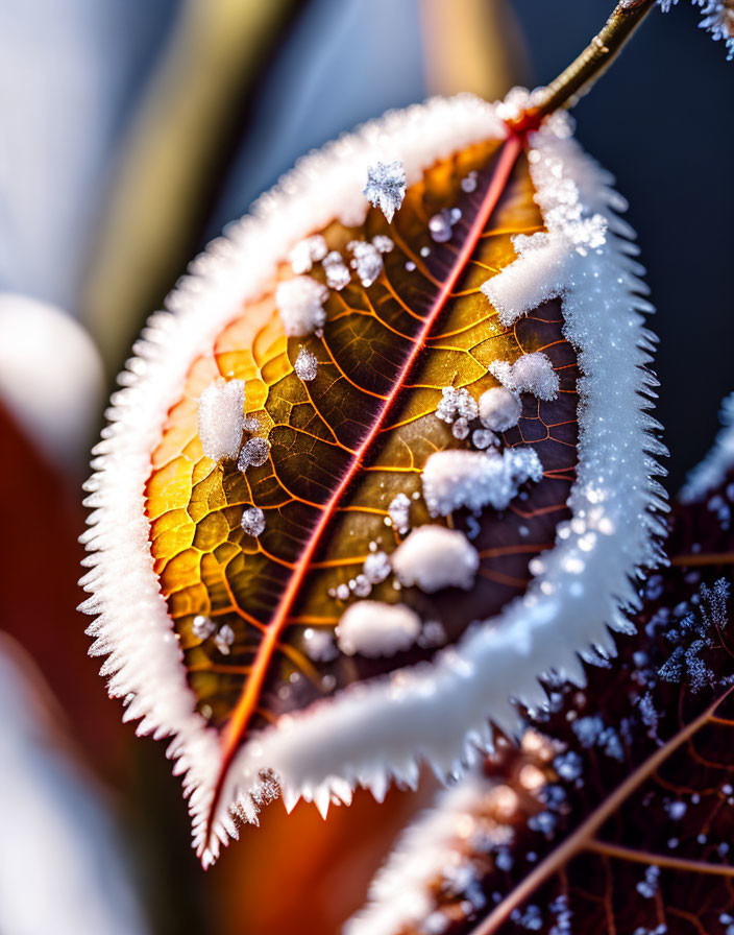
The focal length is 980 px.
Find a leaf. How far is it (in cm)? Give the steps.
Pixel: (361, 469)
Edges: (194, 839), (554, 119)
Size in the image = √((554 - 194)² + (839 - 119)²) = 805 px
Physical size ≈ 4.8 cm
Depth = focal length · physical size / size in the image = 980 · 4.8 / 805 = 5.8 cm
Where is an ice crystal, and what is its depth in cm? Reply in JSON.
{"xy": [476, 478], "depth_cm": 5.6}
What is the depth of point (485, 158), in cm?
6.3
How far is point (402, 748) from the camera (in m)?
0.053
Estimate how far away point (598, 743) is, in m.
0.072
